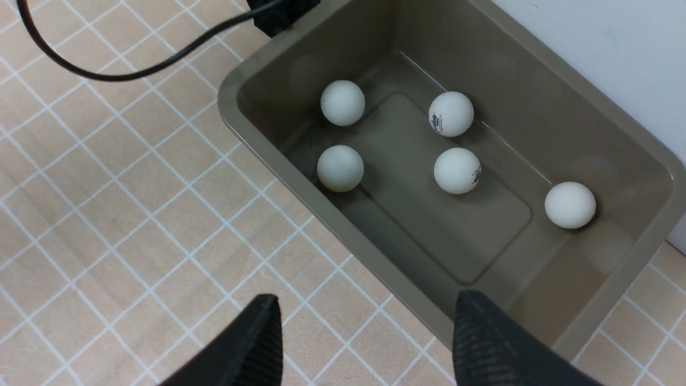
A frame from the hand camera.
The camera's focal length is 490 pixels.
To fit around the table tennis ball at column 341, row 95, the fingers should spread 3.9 cm.
